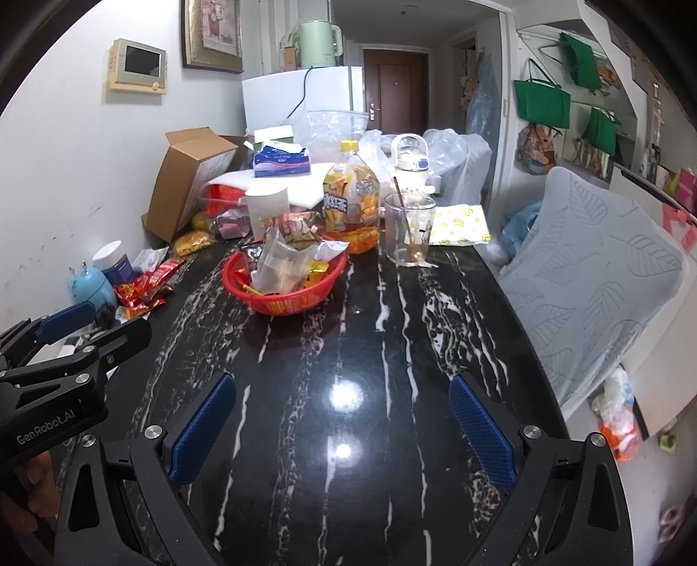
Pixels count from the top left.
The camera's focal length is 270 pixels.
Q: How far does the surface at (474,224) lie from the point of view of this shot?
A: 47.1cm
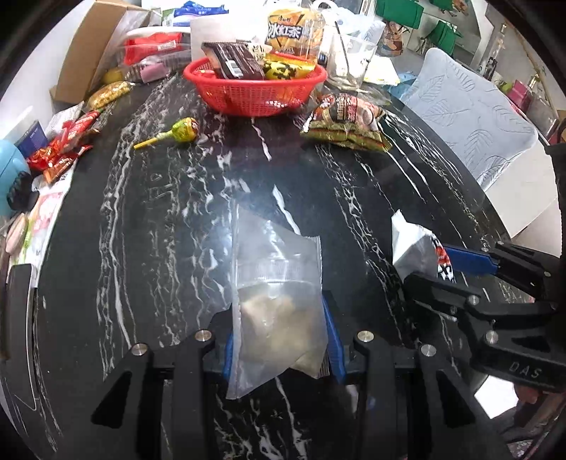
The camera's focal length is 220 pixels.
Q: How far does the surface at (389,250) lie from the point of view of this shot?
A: 15.8cm
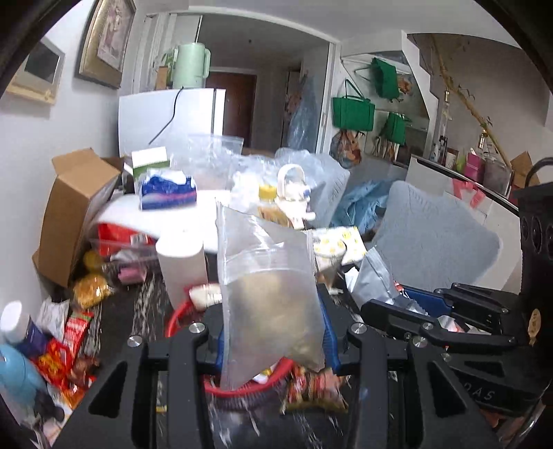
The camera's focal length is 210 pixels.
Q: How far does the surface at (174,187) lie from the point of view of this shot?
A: 45.8cm
